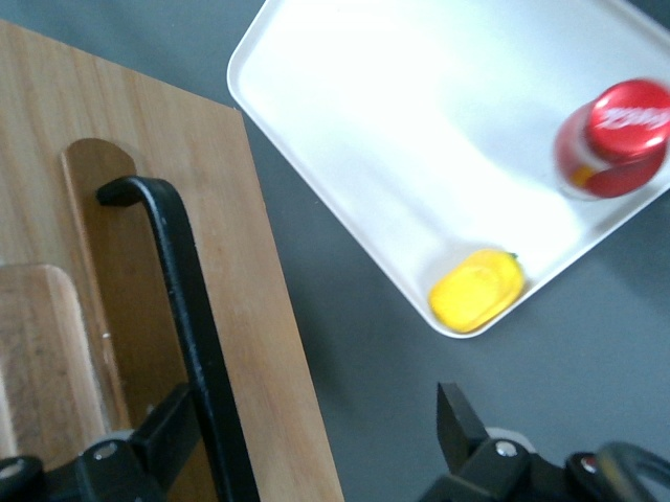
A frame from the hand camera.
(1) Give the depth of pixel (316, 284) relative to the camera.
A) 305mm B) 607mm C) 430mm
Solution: C)
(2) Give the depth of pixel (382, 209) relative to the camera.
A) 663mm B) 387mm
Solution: B)
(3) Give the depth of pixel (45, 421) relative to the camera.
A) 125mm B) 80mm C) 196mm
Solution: A)
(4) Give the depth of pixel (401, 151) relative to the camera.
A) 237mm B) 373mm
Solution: B)
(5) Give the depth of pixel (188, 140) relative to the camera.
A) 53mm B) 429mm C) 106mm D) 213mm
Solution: D)
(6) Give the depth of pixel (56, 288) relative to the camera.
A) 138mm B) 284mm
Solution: A)
